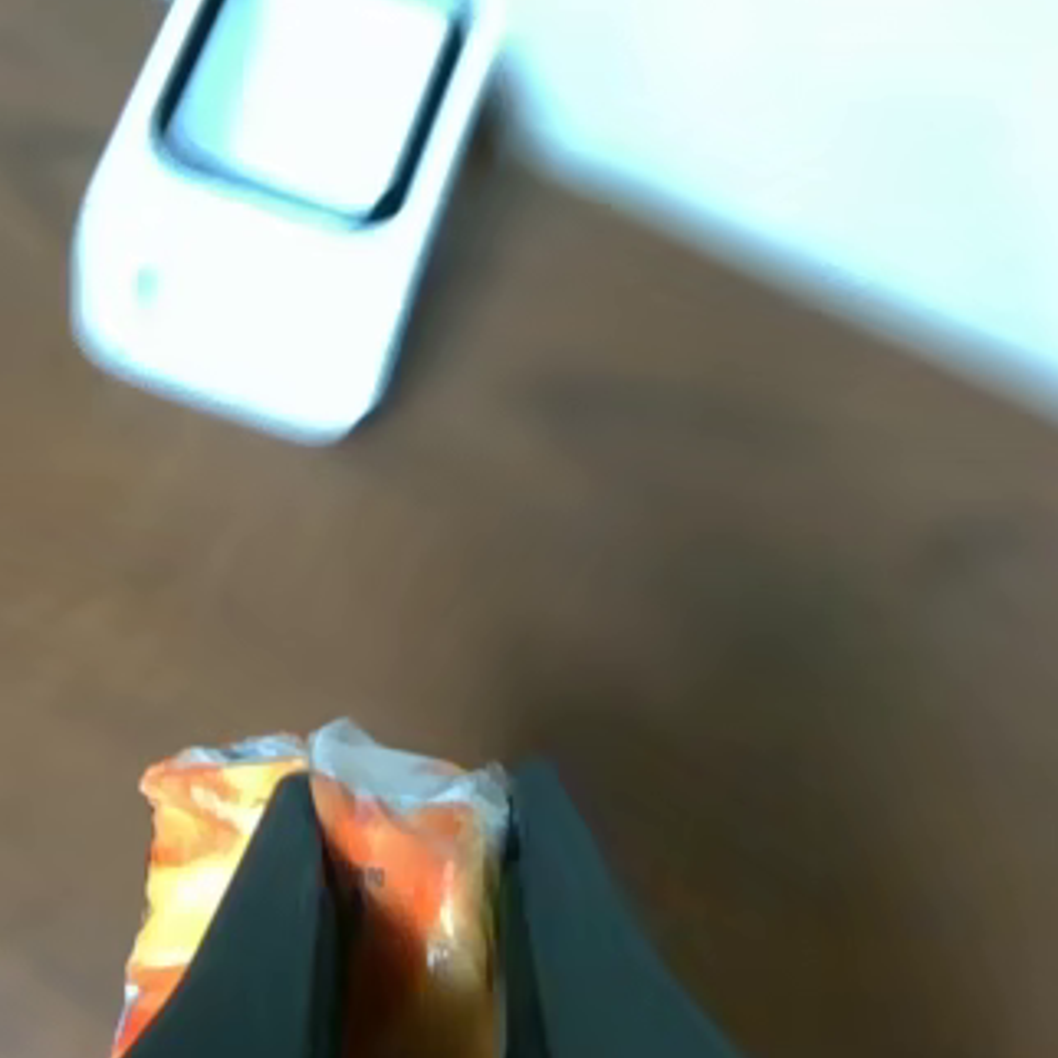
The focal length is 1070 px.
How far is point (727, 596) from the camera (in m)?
0.327
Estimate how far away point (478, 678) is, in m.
0.298
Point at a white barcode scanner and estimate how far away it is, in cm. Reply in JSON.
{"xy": [280, 162], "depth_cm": 28.4}
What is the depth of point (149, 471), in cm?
31.2
